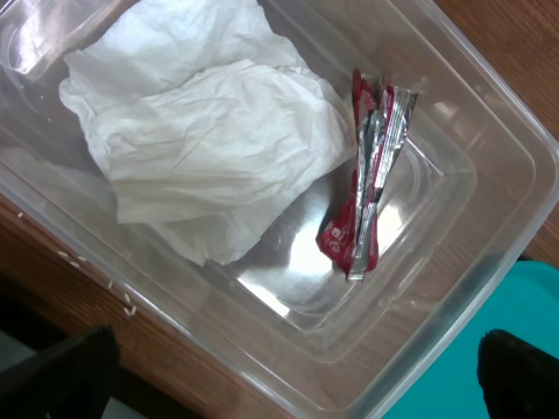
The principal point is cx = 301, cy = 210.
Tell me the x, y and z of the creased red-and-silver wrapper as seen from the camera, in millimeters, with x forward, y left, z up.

(198, -43, 57)

